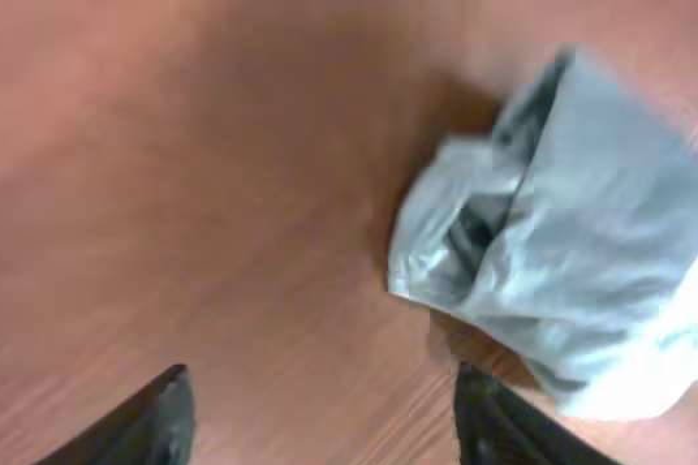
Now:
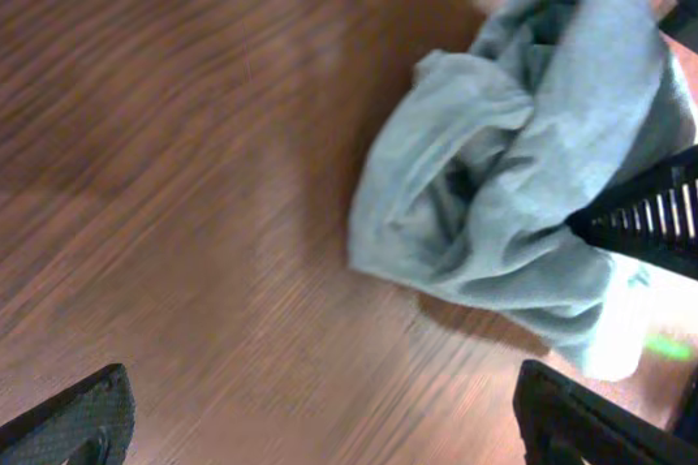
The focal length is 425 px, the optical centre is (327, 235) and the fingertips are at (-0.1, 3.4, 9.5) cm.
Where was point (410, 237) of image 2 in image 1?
[436, 273]
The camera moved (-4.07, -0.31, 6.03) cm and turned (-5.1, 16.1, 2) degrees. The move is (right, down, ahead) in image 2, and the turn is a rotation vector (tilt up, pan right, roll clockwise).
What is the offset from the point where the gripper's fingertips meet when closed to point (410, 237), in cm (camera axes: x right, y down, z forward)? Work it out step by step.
Match in image 1: (436, 273)
Lens distortion: small
Corrected for the turn = (436, 273) rotated by (5.1, -16.1, -2) degrees = (315, 233)
Parallax in x = 315 − 410 = -95 px
Pixels from centre = 315 − 327 = -12 px
Depth = (focal length × move right − pixels from centre × move ahead) ÷ parallax = (425 × (-4.07) − (-12) × 6.03) ÷ (-95) = (-1729.75 − (-72.36)) ÷ (-95) = -1657.39 ÷ (-95) = 17.4 cm
Right of the camera = (x − centre x) × depth ÷ focal length = (410 − 327) × 17.4 ÷ 425 = 3.4 cm
Down from the camera = (y − centre y) × depth ÷ focal length = (237 − 235) × 17.4 ÷ 425 = 0.1 cm
From the fingertips = (right, down, depth) − fingertips = (3.4, 0.1, 17.4) − (-0.1, 3.4, 9.5) = (3.5, -3.3, 7.9) cm
Between the fingers? no
